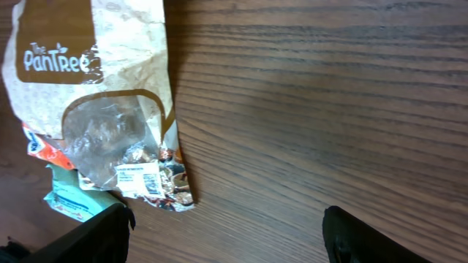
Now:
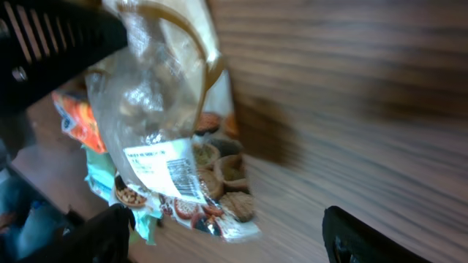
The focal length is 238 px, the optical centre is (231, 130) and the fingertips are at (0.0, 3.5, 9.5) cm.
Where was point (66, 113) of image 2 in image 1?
[36, 137]
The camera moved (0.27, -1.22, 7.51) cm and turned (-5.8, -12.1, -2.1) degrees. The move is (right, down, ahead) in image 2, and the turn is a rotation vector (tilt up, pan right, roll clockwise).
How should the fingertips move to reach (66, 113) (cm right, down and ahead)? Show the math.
In image 1: (36, 137)
Lens distortion: small
Without the rotation = (36, 137) rotated by (5.8, 12.1, 2.1) degrees = (108, 108)
Parallax in x = 108 - 66 = 42 px
Pixels from centre = 108 - 231 = -123 px
Depth = (focal length * move right - pixels from centre * move ahead) / parallax = (238 * 0.27 - (-123) * 7.51) / 42 = (64.26 - (-923.73)) / 42 = 987.99 / 42 = 23.5 cm
Right of the camera: about -16.5 cm
Down from the camera: about -1.7 cm
Offset = (right, down, depth) - fingertips = (-16.5, -1.7, 23.5) - (0.0, 3.5, 9.5) = (-16.5, -5.2, 14.0) cm
If I closed now, would that point be between the fingertips? no
